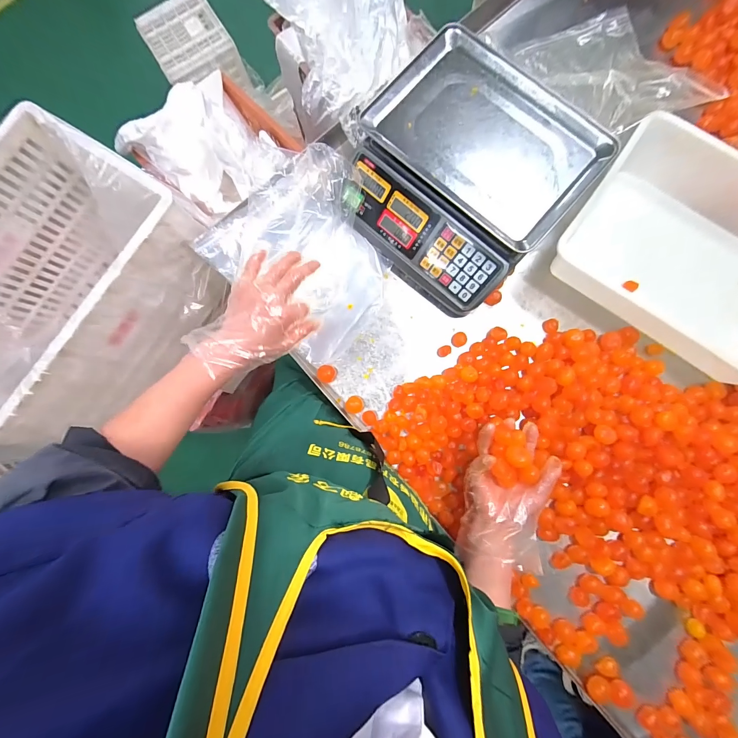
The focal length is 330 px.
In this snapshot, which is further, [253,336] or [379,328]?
[379,328]

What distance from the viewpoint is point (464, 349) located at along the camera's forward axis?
0.595m

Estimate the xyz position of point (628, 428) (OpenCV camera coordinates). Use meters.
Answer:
(0.432, 0.098, 0.551)

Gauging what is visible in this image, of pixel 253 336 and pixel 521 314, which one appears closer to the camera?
pixel 253 336

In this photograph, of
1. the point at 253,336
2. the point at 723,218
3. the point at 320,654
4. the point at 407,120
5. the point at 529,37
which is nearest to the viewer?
the point at 320,654

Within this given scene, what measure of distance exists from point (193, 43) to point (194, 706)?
1.698m

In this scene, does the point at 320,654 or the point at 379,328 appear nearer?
the point at 320,654

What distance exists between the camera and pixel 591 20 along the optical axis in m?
0.644

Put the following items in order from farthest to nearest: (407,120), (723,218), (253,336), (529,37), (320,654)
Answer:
(529,37), (723,218), (407,120), (253,336), (320,654)

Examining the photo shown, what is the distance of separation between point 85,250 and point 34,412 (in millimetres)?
406

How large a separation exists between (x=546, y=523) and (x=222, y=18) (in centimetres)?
267.9

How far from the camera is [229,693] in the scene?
0.454ft

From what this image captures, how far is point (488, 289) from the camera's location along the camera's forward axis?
0.546 m

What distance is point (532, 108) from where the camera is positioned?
1.668ft

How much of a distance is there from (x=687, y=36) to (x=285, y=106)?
1139 mm

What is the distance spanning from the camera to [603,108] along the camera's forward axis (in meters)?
0.563

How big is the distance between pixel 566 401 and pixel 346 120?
63.6cm

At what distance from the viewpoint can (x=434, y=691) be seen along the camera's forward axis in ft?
0.643

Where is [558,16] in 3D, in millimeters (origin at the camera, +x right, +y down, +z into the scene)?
(372, -694, 650)

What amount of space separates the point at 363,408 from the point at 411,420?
8.7cm

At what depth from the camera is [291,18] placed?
0.777 m

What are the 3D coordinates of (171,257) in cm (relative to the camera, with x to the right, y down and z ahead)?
(-33.6, -19.1, 56.4)

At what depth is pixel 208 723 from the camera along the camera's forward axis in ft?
0.416
